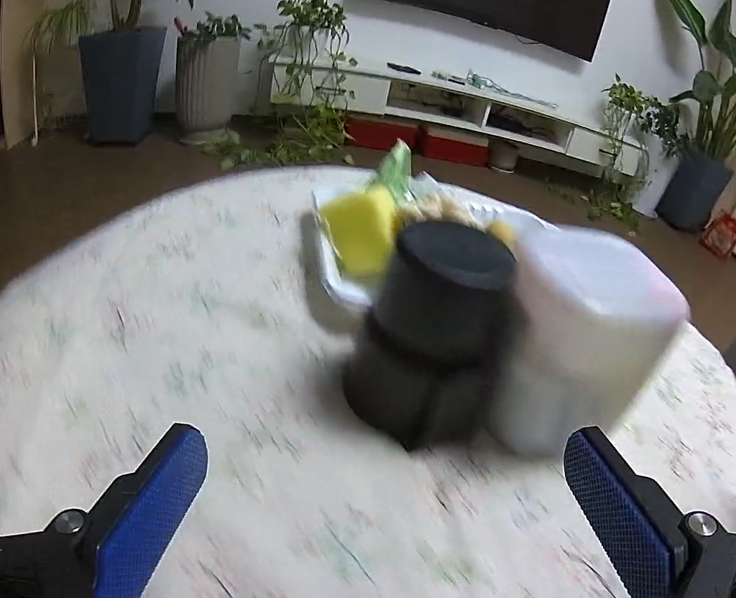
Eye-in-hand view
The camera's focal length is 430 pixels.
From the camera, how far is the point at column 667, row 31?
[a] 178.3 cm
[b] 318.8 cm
a
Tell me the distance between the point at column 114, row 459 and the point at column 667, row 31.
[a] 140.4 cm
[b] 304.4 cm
b
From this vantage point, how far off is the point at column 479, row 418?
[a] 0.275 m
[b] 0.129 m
a
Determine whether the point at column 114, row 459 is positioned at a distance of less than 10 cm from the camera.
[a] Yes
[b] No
b
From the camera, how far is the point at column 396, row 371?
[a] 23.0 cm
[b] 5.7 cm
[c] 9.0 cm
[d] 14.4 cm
a
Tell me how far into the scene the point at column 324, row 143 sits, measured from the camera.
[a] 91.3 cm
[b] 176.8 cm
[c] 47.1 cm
b
